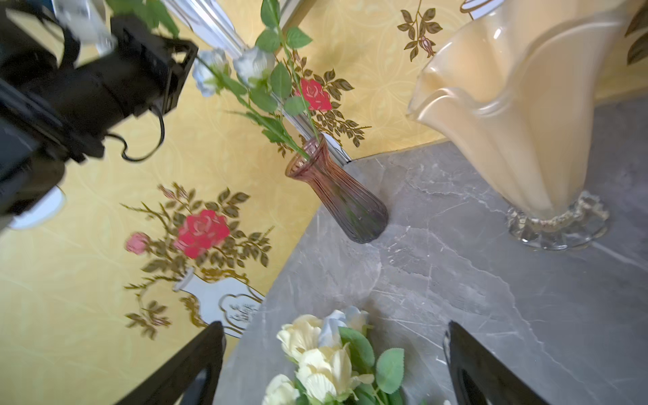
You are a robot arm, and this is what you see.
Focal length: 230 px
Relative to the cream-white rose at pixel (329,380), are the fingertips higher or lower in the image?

Higher.

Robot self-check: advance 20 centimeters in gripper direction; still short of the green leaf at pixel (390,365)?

No.

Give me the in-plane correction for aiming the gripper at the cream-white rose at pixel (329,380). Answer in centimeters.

Left 0.3 centimeters and down 19.2 centimeters.

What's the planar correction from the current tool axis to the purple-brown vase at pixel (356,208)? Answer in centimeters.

Right 4.7 centimeters and down 11.7 centimeters.

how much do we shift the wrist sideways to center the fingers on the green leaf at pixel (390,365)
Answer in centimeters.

Right 7.0 centimeters.

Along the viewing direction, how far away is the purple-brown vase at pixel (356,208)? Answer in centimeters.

About 44.1 centimeters.

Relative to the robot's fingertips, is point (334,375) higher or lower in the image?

Lower.

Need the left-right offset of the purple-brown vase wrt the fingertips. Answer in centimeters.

Right 4.7 centimeters.

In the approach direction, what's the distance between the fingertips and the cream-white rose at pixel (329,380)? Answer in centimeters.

About 8.3 centimeters.

